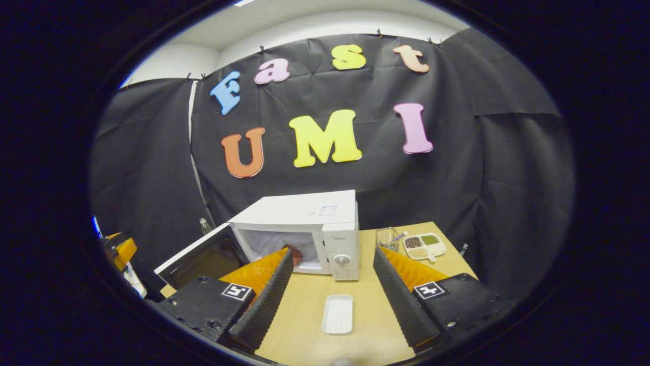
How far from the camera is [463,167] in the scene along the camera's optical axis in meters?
0.662

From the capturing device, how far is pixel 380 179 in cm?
80.6

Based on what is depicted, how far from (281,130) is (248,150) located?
24.8cm

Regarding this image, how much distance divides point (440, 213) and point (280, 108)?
3.765 feet

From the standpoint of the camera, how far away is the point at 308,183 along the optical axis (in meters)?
0.895

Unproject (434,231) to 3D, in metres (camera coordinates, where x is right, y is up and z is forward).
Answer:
(0.523, -0.259, 0.612)

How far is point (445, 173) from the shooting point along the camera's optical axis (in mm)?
707

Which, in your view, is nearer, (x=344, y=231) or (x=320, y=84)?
(x=344, y=231)

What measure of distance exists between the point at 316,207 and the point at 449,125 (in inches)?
33.39

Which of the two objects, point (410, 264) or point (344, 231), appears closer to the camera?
point (410, 264)

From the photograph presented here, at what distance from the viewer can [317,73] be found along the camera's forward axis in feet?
2.400

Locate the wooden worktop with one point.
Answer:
(366, 325)

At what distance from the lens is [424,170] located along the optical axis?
0.740 m

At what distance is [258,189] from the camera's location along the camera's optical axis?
93.8cm

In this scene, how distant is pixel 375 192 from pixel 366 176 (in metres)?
0.109

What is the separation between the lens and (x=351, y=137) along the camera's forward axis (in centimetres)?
80.3

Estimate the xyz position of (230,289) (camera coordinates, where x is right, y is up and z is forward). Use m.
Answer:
(-0.054, -0.067, 0.060)
